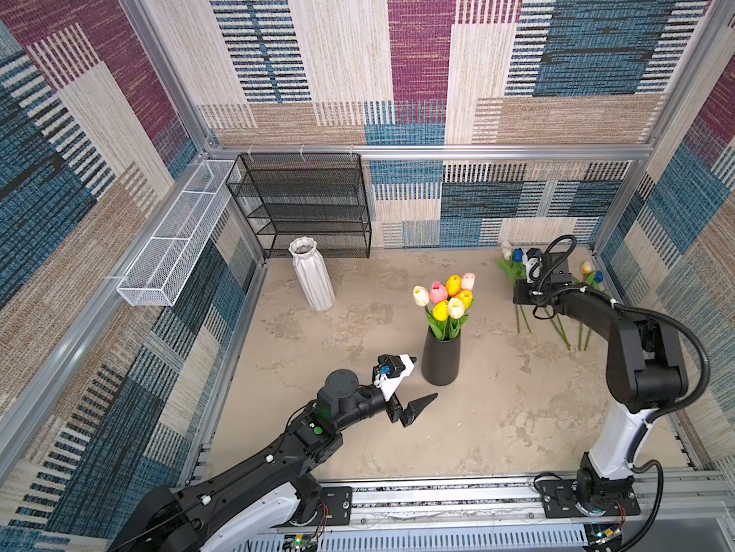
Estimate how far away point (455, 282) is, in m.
0.722
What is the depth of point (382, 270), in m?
1.182
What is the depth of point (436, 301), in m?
0.708
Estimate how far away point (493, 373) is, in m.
0.945
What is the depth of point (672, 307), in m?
0.931
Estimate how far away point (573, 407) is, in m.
0.886
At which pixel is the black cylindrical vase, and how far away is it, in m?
(444, 355), 0.886 m
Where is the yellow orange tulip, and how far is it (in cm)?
(453, 282), 72.2 cm
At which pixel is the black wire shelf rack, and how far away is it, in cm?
(334, 215), 117.3 cm
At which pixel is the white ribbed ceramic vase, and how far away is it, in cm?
(325, 297), 104.3 cm
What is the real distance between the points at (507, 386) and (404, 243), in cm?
60.8
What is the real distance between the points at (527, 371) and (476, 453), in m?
0.263
